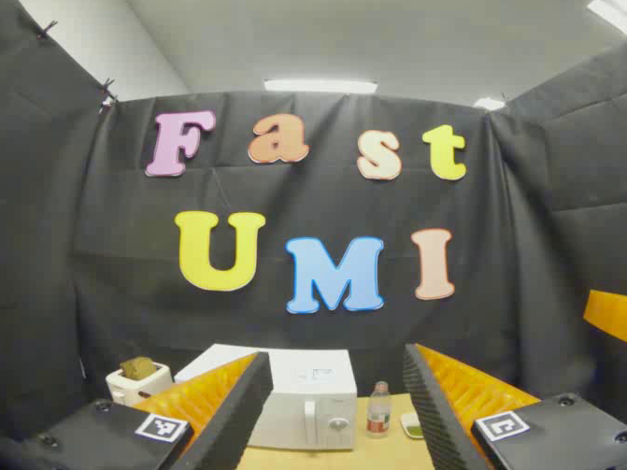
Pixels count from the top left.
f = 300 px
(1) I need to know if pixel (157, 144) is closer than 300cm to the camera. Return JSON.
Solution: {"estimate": true}
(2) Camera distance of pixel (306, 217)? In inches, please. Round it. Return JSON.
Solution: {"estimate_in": 46}
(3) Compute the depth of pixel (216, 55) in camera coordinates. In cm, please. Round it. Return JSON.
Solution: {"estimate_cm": 262}
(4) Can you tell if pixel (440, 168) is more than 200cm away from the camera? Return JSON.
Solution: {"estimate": false}
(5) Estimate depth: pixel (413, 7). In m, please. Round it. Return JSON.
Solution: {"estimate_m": 1.75}
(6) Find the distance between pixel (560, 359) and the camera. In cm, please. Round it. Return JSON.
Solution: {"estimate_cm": 69}
